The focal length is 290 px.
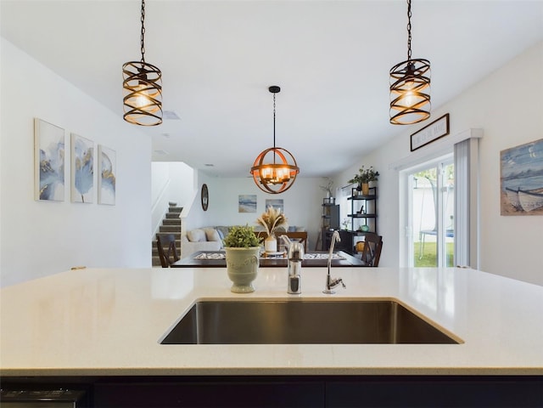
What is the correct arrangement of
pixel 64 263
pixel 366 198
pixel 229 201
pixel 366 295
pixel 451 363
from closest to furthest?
pixel 451 363
pixel 366 295
pixel 64 263
pixel 366 198
pixel 229 201

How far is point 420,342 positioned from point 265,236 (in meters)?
2.58

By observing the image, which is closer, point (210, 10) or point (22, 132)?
point (210, 10)

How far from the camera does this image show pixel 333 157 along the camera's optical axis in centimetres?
645

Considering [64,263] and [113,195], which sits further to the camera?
[113,195]

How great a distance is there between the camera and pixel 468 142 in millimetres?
2846

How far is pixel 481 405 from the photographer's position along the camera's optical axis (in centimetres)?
68

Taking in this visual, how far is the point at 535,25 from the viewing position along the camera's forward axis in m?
1.94

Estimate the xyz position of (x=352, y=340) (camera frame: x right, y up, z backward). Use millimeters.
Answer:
(330, -555, -1186)

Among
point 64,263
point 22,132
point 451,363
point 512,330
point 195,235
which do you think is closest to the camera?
point 451,363

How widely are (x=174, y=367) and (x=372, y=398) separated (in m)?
0.46

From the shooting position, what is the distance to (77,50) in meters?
2.28

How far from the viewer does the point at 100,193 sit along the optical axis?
338 centimetres

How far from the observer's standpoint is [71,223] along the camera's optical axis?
2896 mm

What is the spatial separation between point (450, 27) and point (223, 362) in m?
2.41

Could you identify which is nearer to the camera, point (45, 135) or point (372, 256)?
point (45, 135)

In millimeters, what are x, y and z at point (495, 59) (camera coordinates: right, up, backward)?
(1816, 1168, -2361)

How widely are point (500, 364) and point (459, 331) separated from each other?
0.55ft

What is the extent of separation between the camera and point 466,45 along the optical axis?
2160mm

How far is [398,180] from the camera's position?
4699 mm

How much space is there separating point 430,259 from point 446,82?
8.16ft

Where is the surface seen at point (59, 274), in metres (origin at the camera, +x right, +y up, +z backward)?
(-1.12, -0.38, -1.54)

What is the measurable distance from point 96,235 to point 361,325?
318 centimetres
